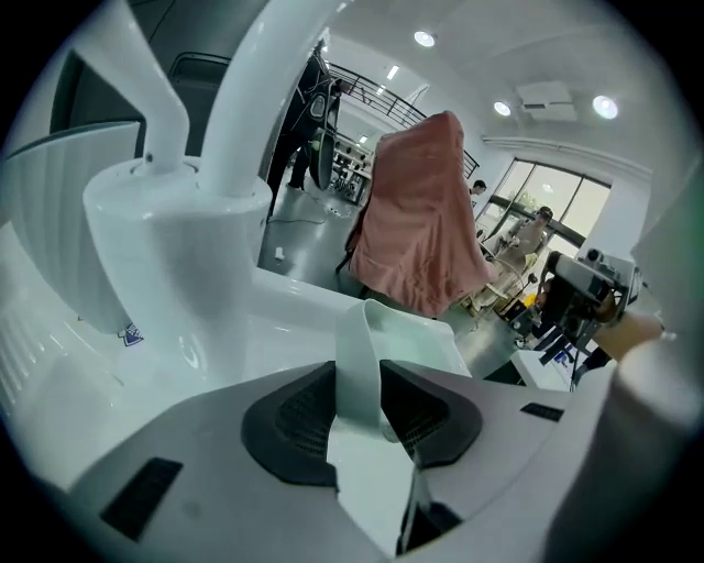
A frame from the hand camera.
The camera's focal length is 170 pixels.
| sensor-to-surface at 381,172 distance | 0.565 metres |
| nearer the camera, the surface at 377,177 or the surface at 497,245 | the surface at 377,177 |
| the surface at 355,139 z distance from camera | 4.638 metres |
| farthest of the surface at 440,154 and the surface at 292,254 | the surface at 292,254 |
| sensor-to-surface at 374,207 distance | 0.653 metres |
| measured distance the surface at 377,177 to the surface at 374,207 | 0.120 metres |
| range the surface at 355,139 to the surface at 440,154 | 6.211 metres |
